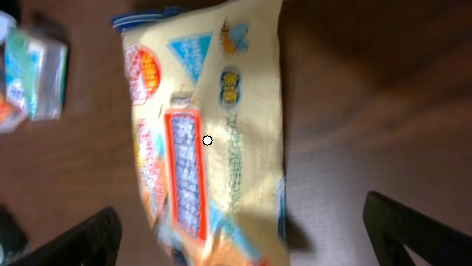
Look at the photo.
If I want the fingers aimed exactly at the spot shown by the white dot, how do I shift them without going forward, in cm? 1.6 to the left; 0.6 up
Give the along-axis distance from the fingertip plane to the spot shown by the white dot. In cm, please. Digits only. 5.8
